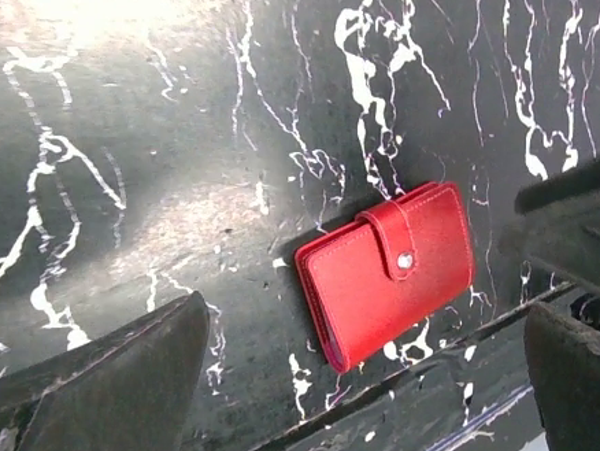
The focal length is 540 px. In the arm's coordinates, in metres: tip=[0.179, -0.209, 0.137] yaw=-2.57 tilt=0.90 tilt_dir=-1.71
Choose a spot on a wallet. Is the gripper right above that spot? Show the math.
Wallet: pixel (374, 276)
Where the gripper would land: (193, 234)
Gap right in the picture ≈ 0.087 m
Gap up in the picture ≈ -0.031 m
Picture right, in the arm's axes = (cos(yaw), sin(yaw)) = (cos(-2.57), sin(-2.57)) = (-0.841, -0.541)
Picture up, in the arm's axes = (-sin(yaw), cos(yaw)) = (0.541, -0.841)
Move = gap right × picture right + gap up × picture up = 0.087 × (-0.841, -0.541) + (-0.031) × (0.541, -0.841) = (-0.090, -0.021) m
Goal = tip + move = (0.179, -0.209) + (-0.090, -0.021) = (0.089, -0.230) m
Distance to move = √((-0.090)² + (-0.021)²) = 0.092 m
Lined up (within 0.02 m)? 0.092 ≥ 0.02, so no
